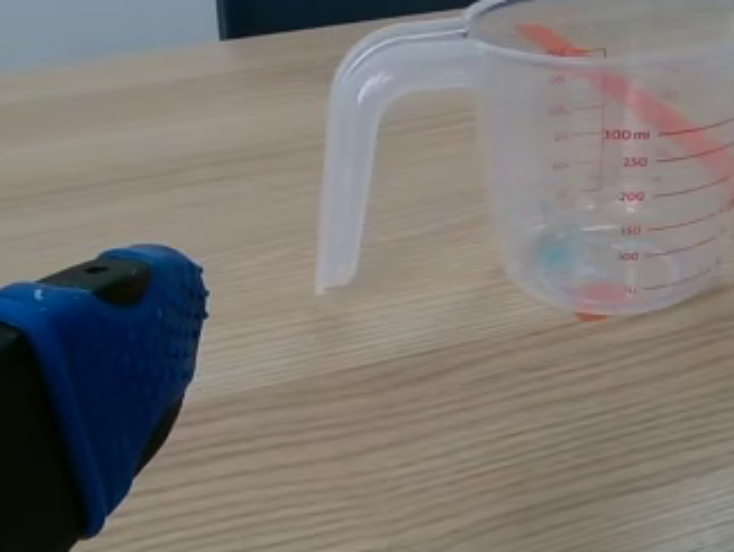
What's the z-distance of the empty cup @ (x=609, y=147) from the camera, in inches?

9.3

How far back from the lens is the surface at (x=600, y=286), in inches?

10.6

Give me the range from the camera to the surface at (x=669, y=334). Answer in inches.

10.3

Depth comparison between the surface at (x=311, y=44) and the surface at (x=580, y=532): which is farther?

surface at (x=311, y=44)

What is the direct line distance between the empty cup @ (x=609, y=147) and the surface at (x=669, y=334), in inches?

2.5

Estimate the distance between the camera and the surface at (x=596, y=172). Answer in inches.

9.6

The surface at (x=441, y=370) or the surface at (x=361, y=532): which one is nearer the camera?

surface at (x=361, y=532)

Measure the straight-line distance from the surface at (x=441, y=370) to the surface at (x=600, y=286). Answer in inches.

2.2

